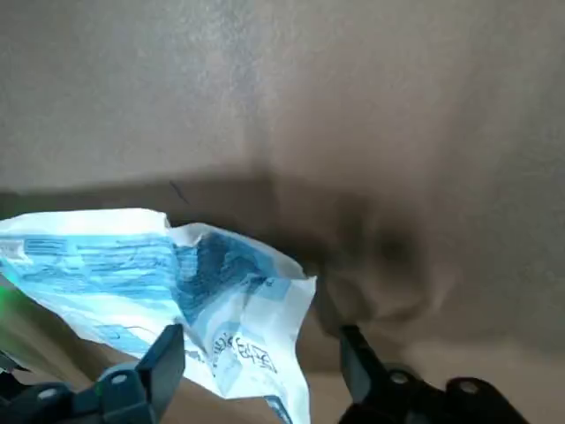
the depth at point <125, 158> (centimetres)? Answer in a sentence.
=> Along the camera's viewing axis, point <125, 158> is 12.0 centimetres out.
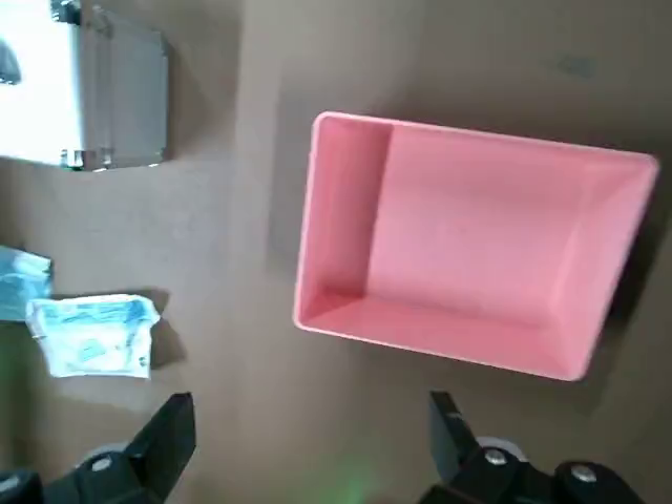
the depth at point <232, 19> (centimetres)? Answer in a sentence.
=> Along the camera's viewing axis, point <232, 19> is 48.8 centimetres out.
